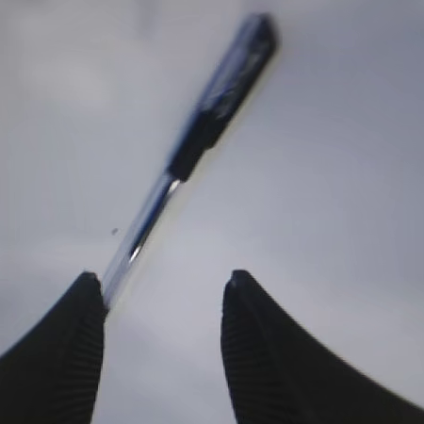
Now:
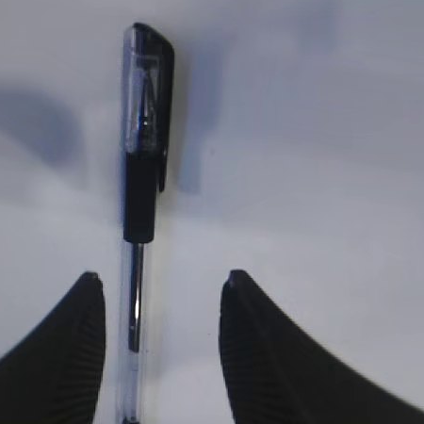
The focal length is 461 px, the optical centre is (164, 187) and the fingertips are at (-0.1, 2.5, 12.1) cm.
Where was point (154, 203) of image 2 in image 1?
[201, 155]
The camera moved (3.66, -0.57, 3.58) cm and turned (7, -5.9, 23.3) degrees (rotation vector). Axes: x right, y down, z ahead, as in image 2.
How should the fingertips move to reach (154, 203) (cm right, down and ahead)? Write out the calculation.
Same point in image 1: (201, 155)
Lens distortion: small
Corrected for the turn = (201, 155) rotated by (-7, 5.9, -23.3) degrees = (243, 188)
Disparity in x = 243 - 154 = 89 px
Pixels from centre = 243 - 164 = 79 px
Depth = (focal length * move right - pixels from centre * move ahead) / disparity = (461 * 3.66 - 79 * 3.58) / 89 = (1687.26 - 282.82) / 89 = 1404.44 / 89 = 15.8 cm
Right of the camera = (x - centre x) * depth / focal length = (154 - 164) * 15.8 / 461 = -0.3 cm
Down from the camera = (y - centre y) * depth / focal length = (203 - 187) * 15.8 / 461 = 0.5 cm
Offset = (right, down, depth) - fingertips = (-0.3, 0.5, 15.8) - (-0.1, 2.5, 12.1) = (-0.2, -2.0, 3.7) cm
Between the fingers? no
